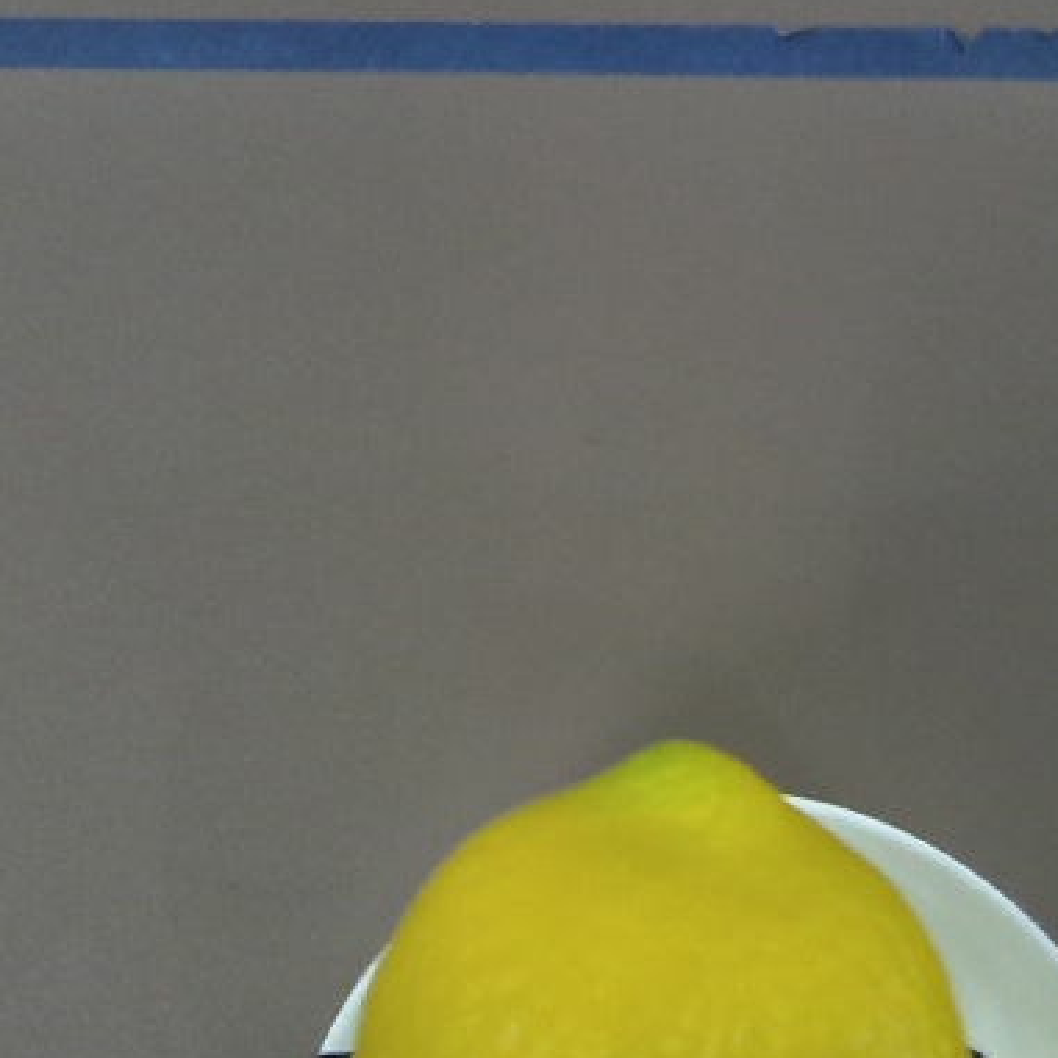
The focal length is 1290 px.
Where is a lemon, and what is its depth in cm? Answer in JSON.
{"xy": [656, 959], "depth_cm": 17.0}
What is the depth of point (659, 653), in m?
0.226
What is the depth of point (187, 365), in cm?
23.6
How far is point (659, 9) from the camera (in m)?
0.237
